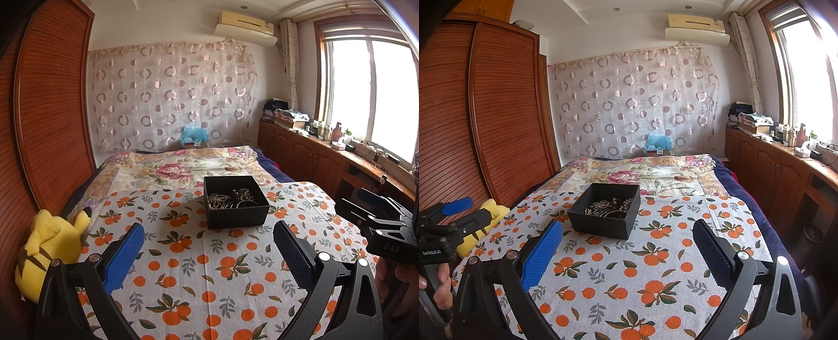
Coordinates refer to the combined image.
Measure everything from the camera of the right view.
Is the point at (733,60) nearer to the point the photo was taken from than the jewelry seen at (609,208)?
[1] No [2] Yes
1

Looking at this photo, what's the depth of the point at (675,159)?
[1] 4.7 ft [2] 1.0 ft [3] 2.2 ft [4] 10.4 ft
1

Could you figure out which of the point at (701,104) and the point at (531,210) is farther away?
[1] the point at (531,210) [2] the point at (701,104)
2

what is distance of the point at (722,172) to the camera
[1] 1.7 ft [2] 3.7 ft
2

how far away is the point at (577,168) from the camera in this shot
[1] 4.7 ft [2] 2.9 ft
1

